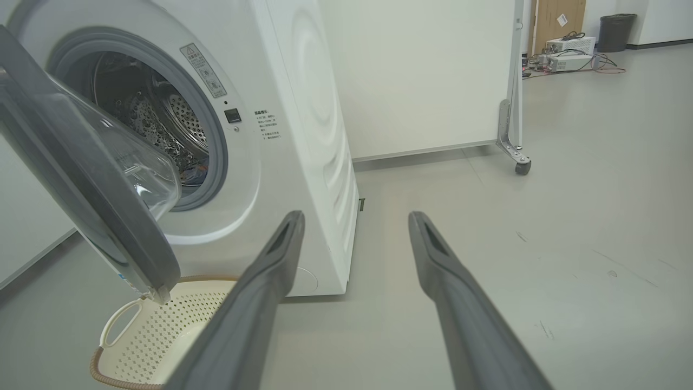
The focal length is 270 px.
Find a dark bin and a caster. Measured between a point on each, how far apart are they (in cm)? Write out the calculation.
Dark bin: at (617, 23), depth: about 190.5 cm
Caster: at (521, 167), depth: about 94.5 cm
Gap in the image plane: about 194.9 cm
Depth gap = 190.5 - 94.5 = 96.0 cm
Total distance = sqrt(gap in the image plane^2 + depth gap^2) = sqrt(194.9^2 + 96.0^2) = 217.3 cm
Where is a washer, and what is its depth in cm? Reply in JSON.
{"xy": [206, 71], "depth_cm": 39.3}
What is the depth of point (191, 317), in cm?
66.4
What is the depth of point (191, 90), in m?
0.413
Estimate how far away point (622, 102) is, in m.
1.319
